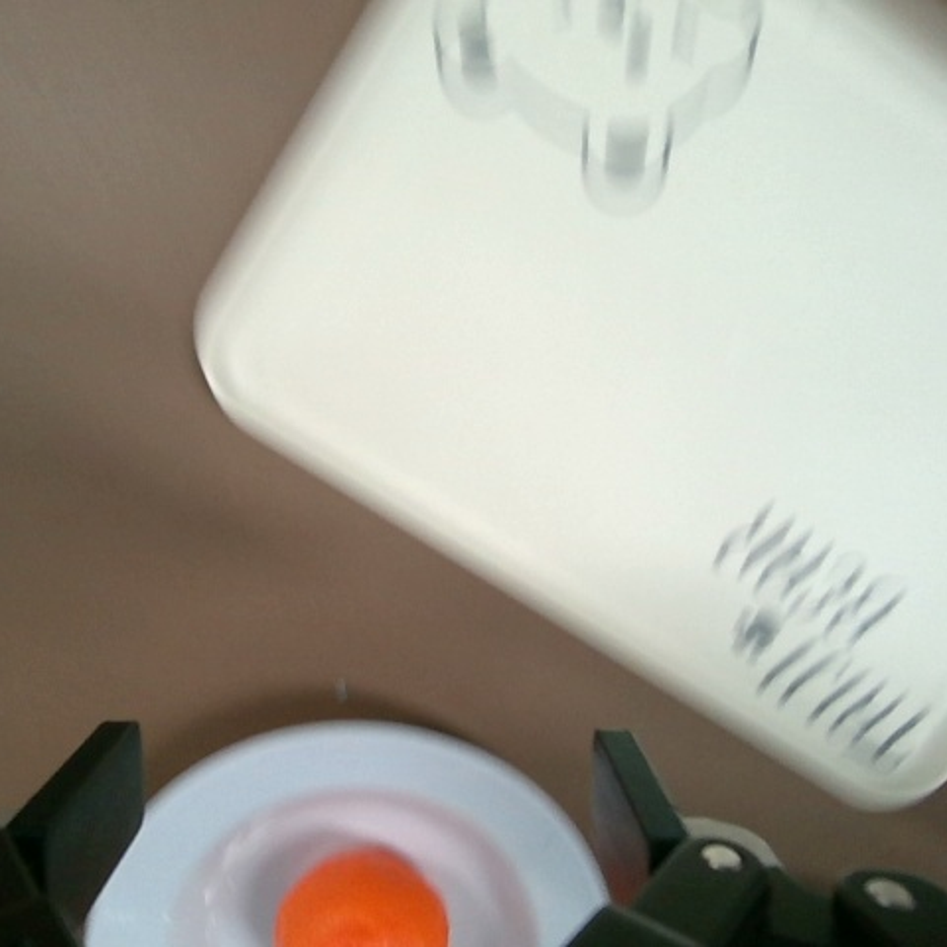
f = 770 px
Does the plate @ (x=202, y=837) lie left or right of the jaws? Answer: Looks like left.
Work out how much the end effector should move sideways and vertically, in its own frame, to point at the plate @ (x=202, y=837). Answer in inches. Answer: Move 3.1 inches left and 3.8 inches down.
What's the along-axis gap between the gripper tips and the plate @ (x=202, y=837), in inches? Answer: About 5.5 inches, forward only.
